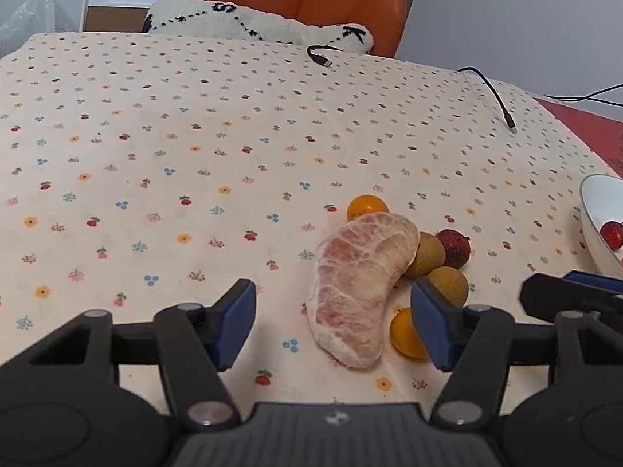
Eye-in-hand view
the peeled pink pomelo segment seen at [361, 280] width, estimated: 0.038 meters
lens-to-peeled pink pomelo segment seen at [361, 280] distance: 0.197 meters
